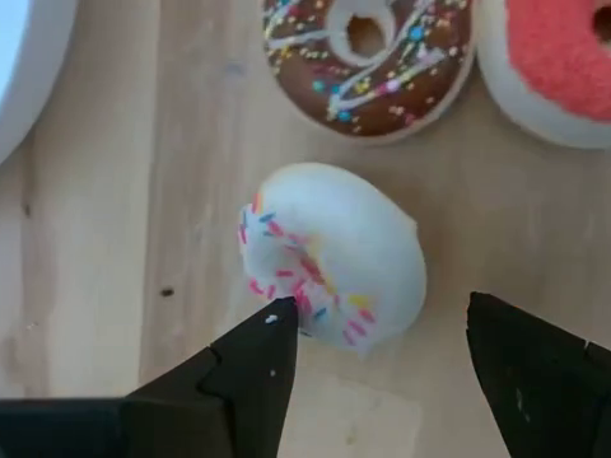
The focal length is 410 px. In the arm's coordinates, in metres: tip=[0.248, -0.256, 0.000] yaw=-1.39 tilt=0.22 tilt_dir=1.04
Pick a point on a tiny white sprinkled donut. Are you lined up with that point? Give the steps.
Tiny white sprinkled donut: at (331, 256)
Going straight down, the gripper lands at: (378, 304)
Gap right in the image ≈ -0.010 m
Gap up in the image ≈ 0.015 m
Image right, in the arm's axes = (cos(yaw), sin(yaw)) = (cos(-1.39), sin(-1.39)) = (0.180, -0.984)
Image up, in the arm's axes = (-sin(yaw), cos(yaw)) = (0.984, 0.180)
Move = gap right × image right + gap up × image up = -0.010 × (0.180, -0.984) + 0.015 × (0.984, 0.180) = (0.013, 0.013) m
Goal = tip + move = (0.248, -0.256) + (0.013, 0.013) = (0.261, -0.243) m
Distance to move = √(0.013² + 0.013²) = 0.018 m
Lined up (within 0.02 m)? 0.018 < 0.02, so yes
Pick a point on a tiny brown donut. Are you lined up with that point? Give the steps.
Tiny brown donut: at (369, 52)
Going straight down, the gripper lands at: (378, 304)
Gap right in the image ≈ -0.003 m
Gap up in the image ≈ 0.063 m
Image right, in the arm's axes = (cos(yaw), sin(yaw)) = (cos(-1.39), sin(-1.39)) = (0.180, -0.984)
Image up, in the arm's axes = (-sin(yaw), cos(yaw)) = (0.984, 0.180)
Move = gap right × image right + gap up × image up = -0.003 × (0.180, -0.984) + 0.063 × (0.984, 0.180) = (0.061, 0.014) m
Goal = tip + move = (0.248, -0.256) + (0.061, 0.014) = (0.309, -0.242) m
Distance to move = √(0.061² + 0.014²) = 0.063 m
Lined up (within 0.02 m)? 0.063 ≥ 0.02, so no
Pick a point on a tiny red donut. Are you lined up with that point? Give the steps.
Tiny red donut: at (605, 57)
Going straight down, the gripper lands at: (378, 304)
Gap right in the image ≈ 0.044 m
Gap up in the image ≈ 0.058 m
Image right, in the arm's axes = (cos(yaw), sin(yaw)) = (cos(-1.39), sin(-1.39)) = (0.180, -0.984)
Image up, in the arm's axes = (-sin(yaw), cos(yaw)) = (0.984, 0.180)
Move = gap right × image right + gap up × image up = 0.044 × (0.180, -0.984) + 0.058 × (0.984, 0.180) = (0.065, -0.033) m
Goal = tip + move = (0.248, -0.256) + (0.065, -0.033) = (0.313, -0.289) m
Distance to move = √(0.065² + (-0.033)²) = 0.073 m
Lined up (within 0.02 m)? 0.073 ≥ 0.02, so no
